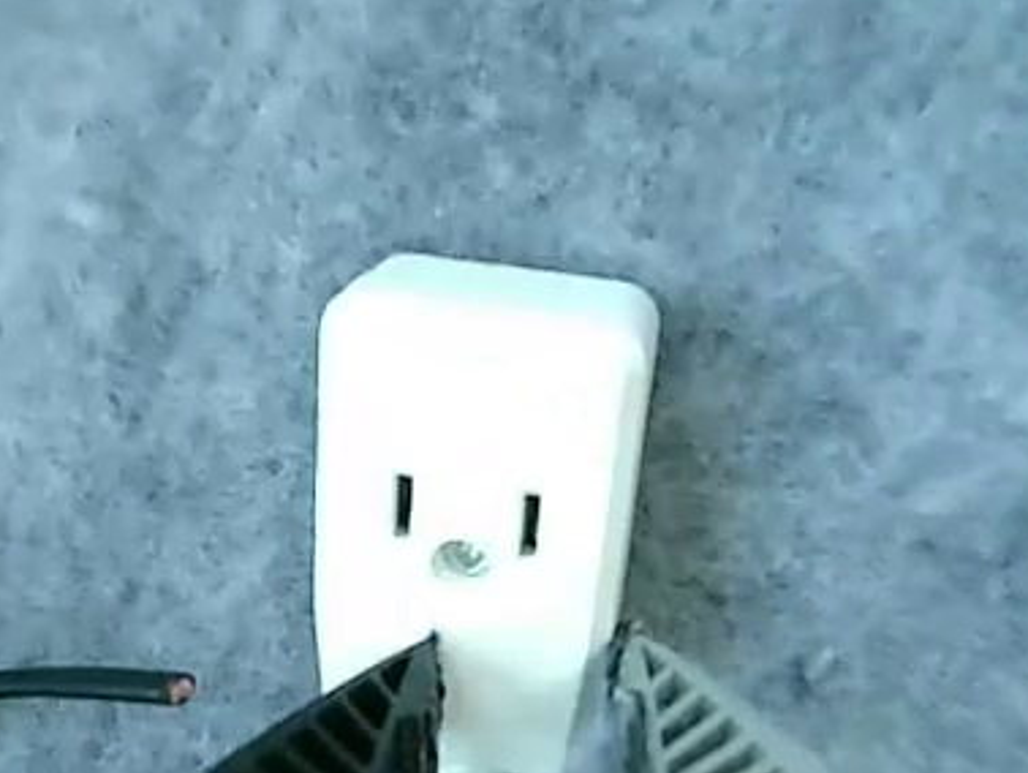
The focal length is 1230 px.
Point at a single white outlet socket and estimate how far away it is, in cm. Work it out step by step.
Position in the image: (480, 472)
Endpoints: (317, 508), (627, 550)
Span in pixels = sqrt((627 - 317)**2 + (550 - 508)**2) = 313 px
Real span ~ 3.1 cm
Distance = focal length * real span / span in pixels = 1230 * 3.1 / 313 = 12.2 cm
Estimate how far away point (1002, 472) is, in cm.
12.4
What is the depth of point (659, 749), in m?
0.11
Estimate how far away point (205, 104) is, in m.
0.12
